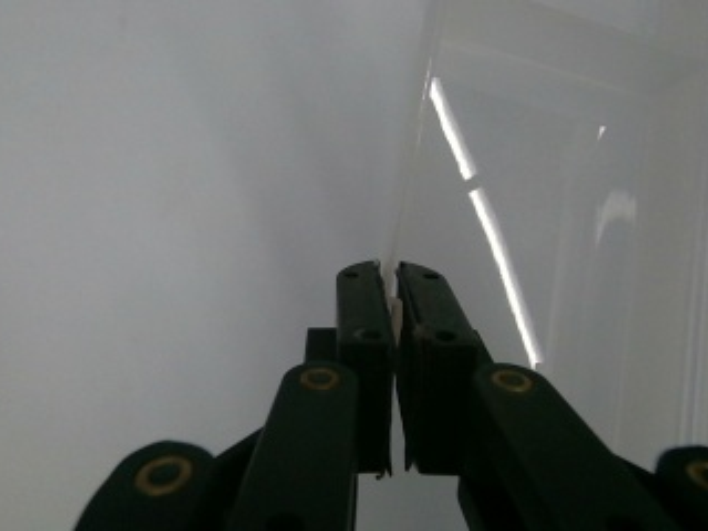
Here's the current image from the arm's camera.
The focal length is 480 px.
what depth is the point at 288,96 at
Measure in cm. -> 16
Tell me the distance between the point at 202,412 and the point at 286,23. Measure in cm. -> 13
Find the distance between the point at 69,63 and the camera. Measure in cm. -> 15
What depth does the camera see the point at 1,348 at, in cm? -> 13
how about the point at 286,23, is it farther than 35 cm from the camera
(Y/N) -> N
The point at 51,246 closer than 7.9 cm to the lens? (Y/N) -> N
